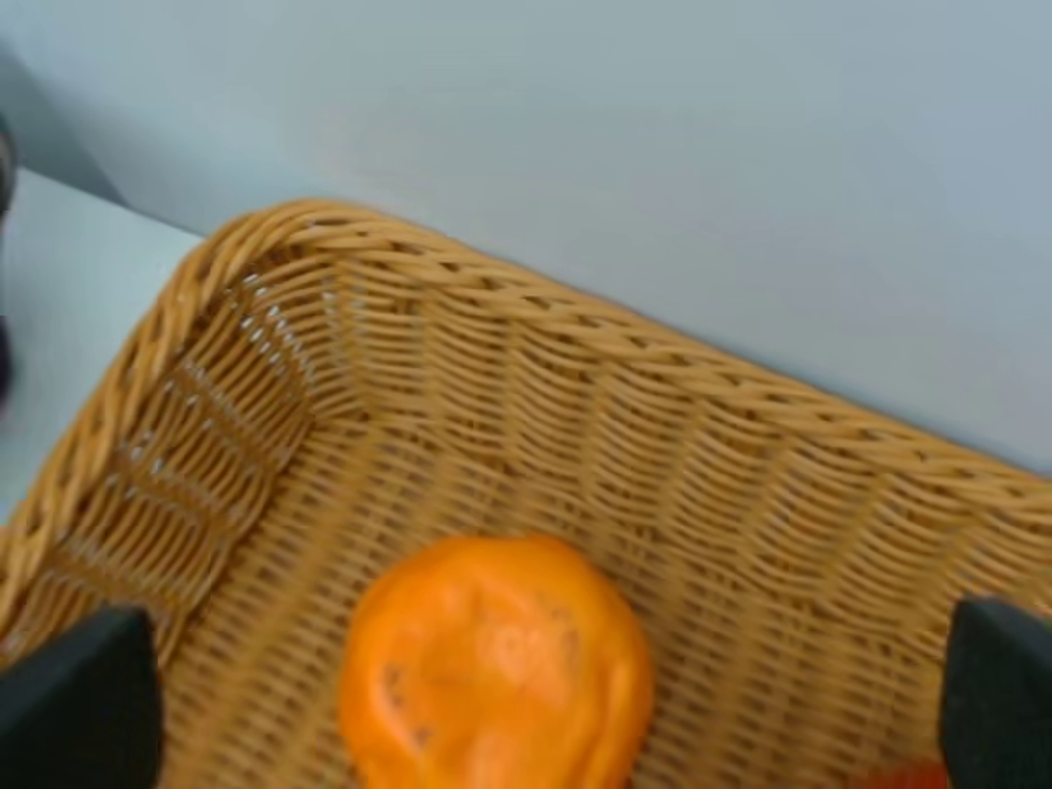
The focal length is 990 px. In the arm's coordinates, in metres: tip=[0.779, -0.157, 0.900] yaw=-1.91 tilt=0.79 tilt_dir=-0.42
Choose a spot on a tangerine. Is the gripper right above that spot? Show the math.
Tangerine: pixel (493, 664)
Where the gripper would land: (512, 724)
Offset right in the picture ~ -0.004 m
Offset up in the picture ~ 0.012 m
Picture right, in the arm's axes = (cos(yaw), sin(yaw)) = (cos(-1.91), sin(-1.91)) = (-0.333, -0.943)
Picture up, in the arm's axes = (-sin(yaw), cos(yaw)) = (0.943, -0.333)
Move = offset right * picture right + offset up * picture up = -0.004 * (-0.333, -0.943) + 0.012 * (0.943, -0.333) = (0.013, 0.000) m
New position = tip + move = (0.779, -0.157) + (0.013, 0.000) = (0.792, -0.157) m
Length of the move = sqrt(0.013**2 + 0.000**2) = 0.013 m
Lined up (within 0.02 m)? 0.013 < 0.02, so yes
